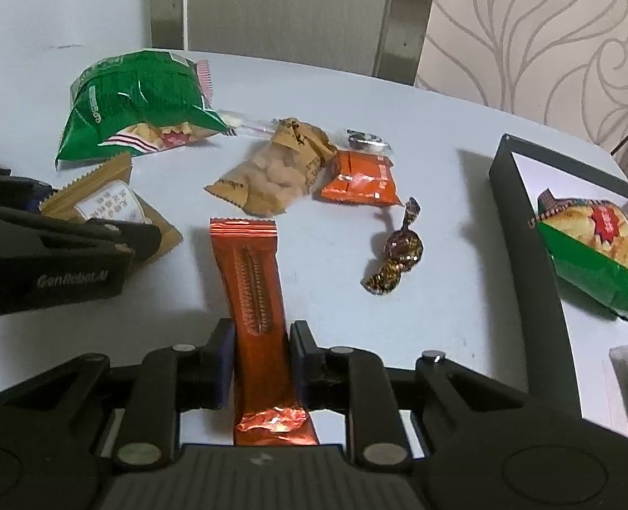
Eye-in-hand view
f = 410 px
Query: Give an estimate of the distance between pixel x=397, y=227 and the orange bar at x=253, y=285. Roughly is fine. Answer in a sentence.
Result: The direct distance between pixel x=397, y=227 and the orange bar at x=253, y=285 works out to 15 centimeters.
Query: Estimate how far from the lens the orange bar at x=253, y=285 is. Roughly is fine. Answer in a sentence.
Result: Along the camera's viewing axis, the orange bar at x=253, y=285 is 15 centimeters out.
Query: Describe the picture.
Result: A black gripper holds a long orange-red wrapped snack over a white table scattered with other packets, with a dark-edged box on the right.
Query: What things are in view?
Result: Several wrapped snacks and candies, a box, black robot grippers, a white table and a patterned wall are in view.
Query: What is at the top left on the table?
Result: A shiny green snack packet
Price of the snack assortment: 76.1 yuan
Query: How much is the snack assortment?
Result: The snack assortment costs 76.1 yuan.
Query: Camera distance of pixel x=284, y=30? Roughly is fine. Answer in a sentence.
Result: Pixel x=284, y=30 sits 50 centimeters from the camera.
